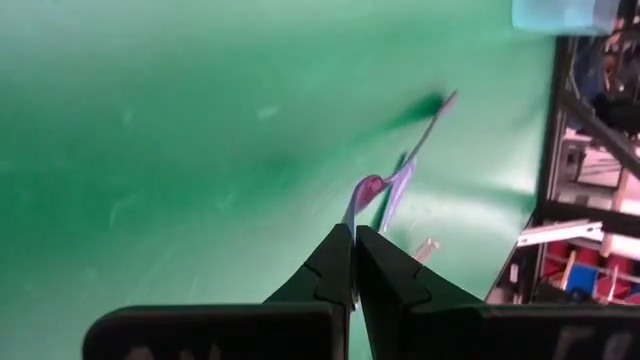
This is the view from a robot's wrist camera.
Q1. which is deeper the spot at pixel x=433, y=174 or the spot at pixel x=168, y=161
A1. The spot at pixel x=433, y=174.

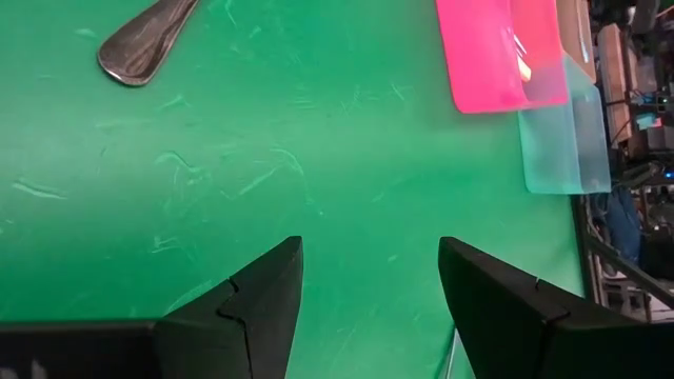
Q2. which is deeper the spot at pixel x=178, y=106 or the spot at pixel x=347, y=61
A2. The spot at pixel x=347, y=61.

